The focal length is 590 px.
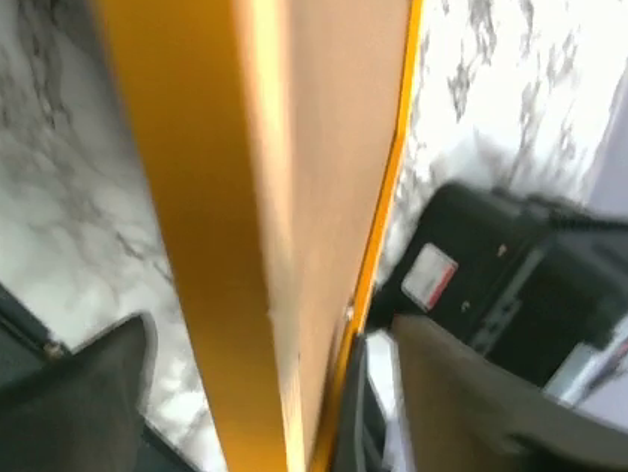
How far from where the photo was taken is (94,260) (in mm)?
349

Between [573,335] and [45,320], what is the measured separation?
415mm

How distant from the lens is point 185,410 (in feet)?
0.315

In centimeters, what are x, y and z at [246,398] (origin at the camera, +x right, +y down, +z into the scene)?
(-1.6, 3.9, 13.8)

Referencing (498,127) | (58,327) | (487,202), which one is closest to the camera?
(58,327)

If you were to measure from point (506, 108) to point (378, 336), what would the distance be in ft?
0.963

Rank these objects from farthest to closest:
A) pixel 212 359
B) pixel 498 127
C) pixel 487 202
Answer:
1. pixel 498 127
2. pixel 487 202
3. pixel 212 359

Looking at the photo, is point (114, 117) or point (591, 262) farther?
point (591, 262)

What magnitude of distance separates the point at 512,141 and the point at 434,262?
6.81 inches

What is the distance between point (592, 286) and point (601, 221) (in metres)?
0.187

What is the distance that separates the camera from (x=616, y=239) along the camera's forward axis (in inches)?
26.43

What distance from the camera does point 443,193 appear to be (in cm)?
58.5

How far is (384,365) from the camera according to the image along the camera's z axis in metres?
0.763

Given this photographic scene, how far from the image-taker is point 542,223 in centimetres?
52.6

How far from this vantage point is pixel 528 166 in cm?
72.0

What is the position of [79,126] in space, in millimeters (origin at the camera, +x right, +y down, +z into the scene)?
(-119, -55, 294)

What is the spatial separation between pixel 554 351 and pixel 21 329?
0.422 metres

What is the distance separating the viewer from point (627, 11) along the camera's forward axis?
66.2 cm

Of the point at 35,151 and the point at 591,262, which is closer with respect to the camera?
the point at 35,151

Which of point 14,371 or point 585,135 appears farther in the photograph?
point 585,135

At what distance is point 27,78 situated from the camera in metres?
0.264

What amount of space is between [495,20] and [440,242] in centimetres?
20.9

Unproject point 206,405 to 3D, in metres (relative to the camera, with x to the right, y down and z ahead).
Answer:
(-0.022, 0.034, 0.117)
